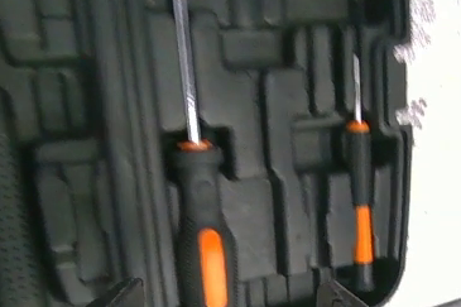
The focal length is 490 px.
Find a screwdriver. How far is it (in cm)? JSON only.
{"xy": [359, 135], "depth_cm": 26.3}
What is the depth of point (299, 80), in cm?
24.5
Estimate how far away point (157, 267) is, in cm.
22.9
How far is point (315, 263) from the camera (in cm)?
27.1
